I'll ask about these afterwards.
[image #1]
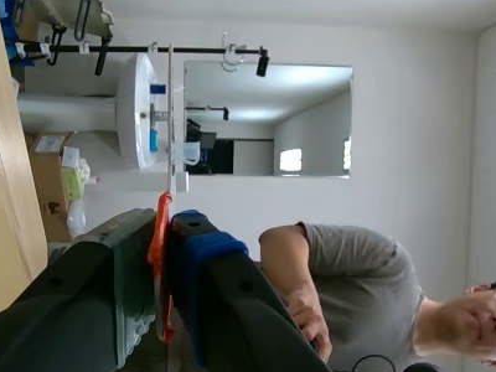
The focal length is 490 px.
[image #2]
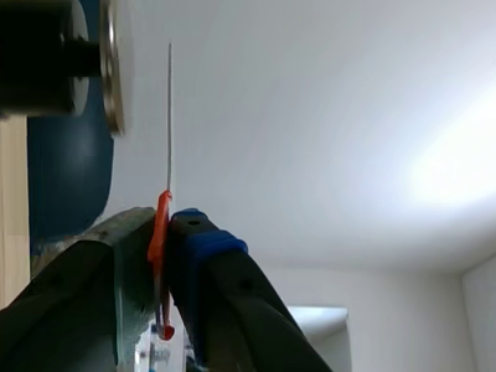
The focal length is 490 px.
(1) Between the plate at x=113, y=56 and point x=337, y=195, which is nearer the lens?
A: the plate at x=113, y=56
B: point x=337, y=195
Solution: A: the plate at x=113, y=56
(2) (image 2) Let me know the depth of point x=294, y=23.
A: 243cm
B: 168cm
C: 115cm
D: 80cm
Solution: C: 115cm
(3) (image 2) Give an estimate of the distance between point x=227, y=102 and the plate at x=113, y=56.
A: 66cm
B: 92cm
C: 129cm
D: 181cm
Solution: C: 129cm
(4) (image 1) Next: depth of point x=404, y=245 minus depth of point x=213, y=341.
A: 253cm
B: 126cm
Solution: A: 253cm
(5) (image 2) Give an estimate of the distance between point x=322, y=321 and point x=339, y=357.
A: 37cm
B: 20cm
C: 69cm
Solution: B: 20cm
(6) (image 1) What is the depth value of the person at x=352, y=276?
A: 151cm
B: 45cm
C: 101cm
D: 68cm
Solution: C: 101cm
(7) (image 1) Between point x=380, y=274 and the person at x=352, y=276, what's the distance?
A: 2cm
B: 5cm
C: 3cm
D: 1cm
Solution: B: 5cm
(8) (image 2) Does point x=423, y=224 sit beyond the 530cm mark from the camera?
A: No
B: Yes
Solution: A: No
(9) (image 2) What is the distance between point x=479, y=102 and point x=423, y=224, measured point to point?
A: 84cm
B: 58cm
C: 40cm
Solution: A: 84cm
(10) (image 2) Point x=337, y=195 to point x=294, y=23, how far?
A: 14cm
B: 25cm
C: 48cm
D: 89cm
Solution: D: 89cm
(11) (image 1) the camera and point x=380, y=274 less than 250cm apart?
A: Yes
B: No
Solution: A: Yes
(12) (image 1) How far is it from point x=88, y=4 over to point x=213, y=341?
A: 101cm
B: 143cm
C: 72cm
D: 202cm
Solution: D: 202cm
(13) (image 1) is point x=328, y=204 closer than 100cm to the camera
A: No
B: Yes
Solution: A: No
